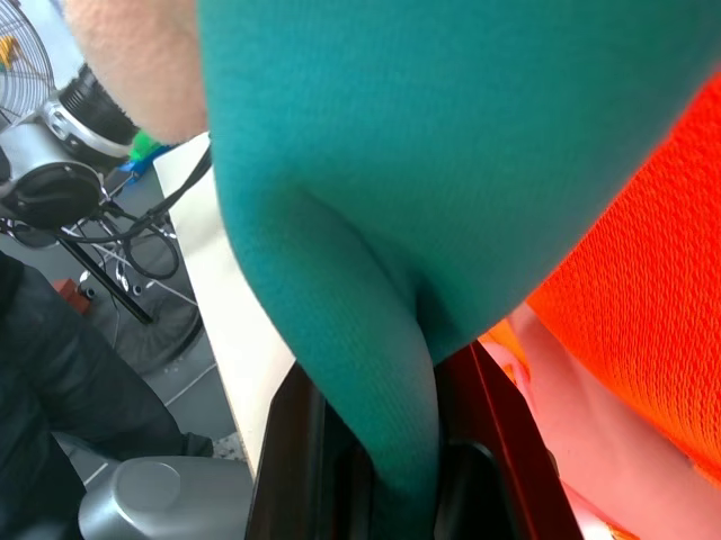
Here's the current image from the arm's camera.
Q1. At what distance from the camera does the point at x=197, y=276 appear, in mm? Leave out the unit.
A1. 379

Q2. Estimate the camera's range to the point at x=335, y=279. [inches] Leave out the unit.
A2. 2

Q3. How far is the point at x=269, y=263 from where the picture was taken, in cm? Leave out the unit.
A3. 5

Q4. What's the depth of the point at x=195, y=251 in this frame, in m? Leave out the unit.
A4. 0.41

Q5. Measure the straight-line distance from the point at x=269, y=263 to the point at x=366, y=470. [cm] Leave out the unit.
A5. 3

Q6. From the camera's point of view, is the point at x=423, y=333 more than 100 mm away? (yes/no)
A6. no

